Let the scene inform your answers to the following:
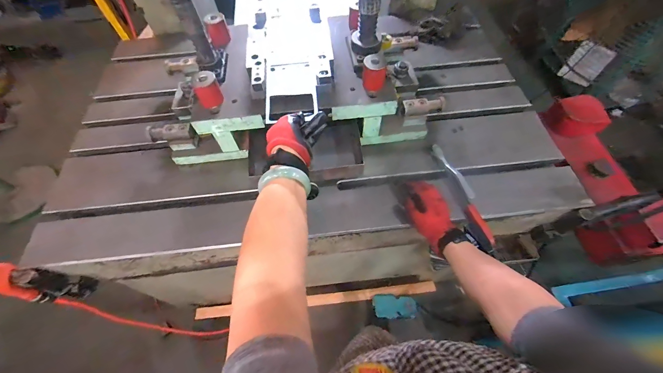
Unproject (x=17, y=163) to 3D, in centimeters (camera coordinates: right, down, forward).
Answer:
(-156.7, -11.3, 141.9)

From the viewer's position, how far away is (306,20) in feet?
2.196

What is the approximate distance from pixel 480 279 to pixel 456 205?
23.0 centimetres

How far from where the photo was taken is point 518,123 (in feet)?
2.488

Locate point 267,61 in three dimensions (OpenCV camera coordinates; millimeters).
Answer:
(-135, -263, 597)

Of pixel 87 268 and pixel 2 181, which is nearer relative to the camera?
pixel 87 268

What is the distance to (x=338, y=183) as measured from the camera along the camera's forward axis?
66.8 centimetres

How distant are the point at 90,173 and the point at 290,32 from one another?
0.570 metres

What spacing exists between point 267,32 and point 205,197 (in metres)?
0.401

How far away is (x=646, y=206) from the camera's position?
2.167 ft

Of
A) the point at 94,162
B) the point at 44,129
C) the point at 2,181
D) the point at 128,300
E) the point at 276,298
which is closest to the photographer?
the point at 276,298

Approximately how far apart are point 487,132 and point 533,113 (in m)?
0.131

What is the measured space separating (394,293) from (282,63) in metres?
1.090

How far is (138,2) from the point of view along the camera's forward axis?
0.863 metres

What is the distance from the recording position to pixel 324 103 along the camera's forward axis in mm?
594

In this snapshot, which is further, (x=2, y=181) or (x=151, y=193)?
(x=2, y=181)

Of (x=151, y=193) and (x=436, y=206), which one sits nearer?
(x=436, y=206)

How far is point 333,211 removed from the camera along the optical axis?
2.172 ft

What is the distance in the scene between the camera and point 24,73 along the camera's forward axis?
5.569ft

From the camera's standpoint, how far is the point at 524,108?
787 millimetres

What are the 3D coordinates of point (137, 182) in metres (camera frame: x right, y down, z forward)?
(-0.470, -0.010, 0.690)

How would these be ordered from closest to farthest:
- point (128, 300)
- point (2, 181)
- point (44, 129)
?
1. point (128, 300)
2. point (2, 181)
3. point (44, 129)

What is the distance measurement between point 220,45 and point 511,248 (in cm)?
96.3
